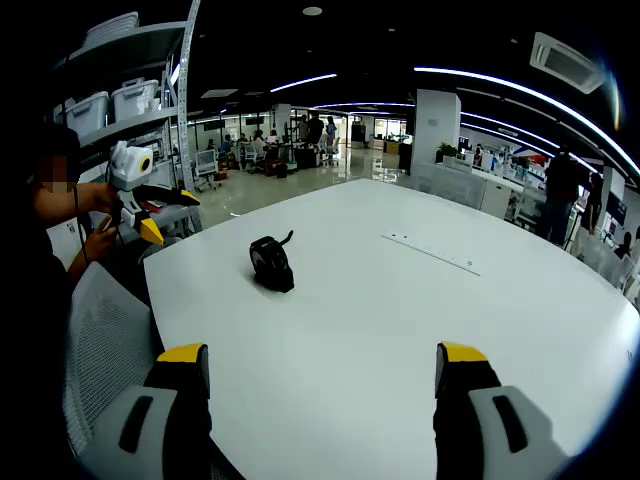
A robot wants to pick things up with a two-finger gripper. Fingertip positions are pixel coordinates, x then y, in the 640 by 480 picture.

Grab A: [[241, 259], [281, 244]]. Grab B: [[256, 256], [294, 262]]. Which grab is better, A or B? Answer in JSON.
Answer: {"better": "A", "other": "finger_hits_object"}

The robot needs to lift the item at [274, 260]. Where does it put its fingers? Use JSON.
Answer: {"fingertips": [[250, 262], [289, 252]]}

